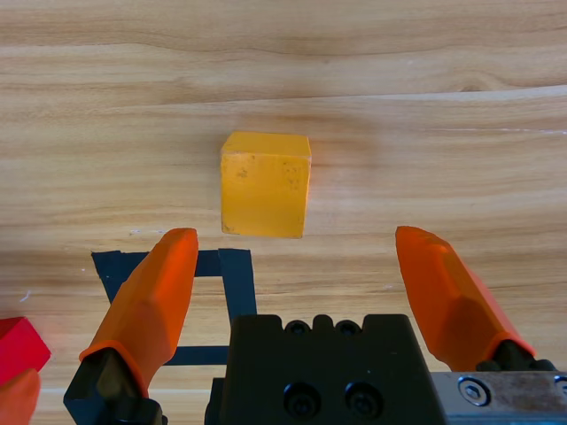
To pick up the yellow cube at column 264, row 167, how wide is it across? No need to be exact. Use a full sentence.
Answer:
To grasp the yellow cube at column 264, row 167, the gripper must open about 4 cm.
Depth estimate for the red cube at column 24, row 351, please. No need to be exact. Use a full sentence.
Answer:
The picture puts the red cube at column 24, row 351 at a depth of 24 cm.
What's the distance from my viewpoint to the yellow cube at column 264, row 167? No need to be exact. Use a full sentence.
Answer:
The camera is separated from the yellow cube at column 264, row 167 by 15 cm.
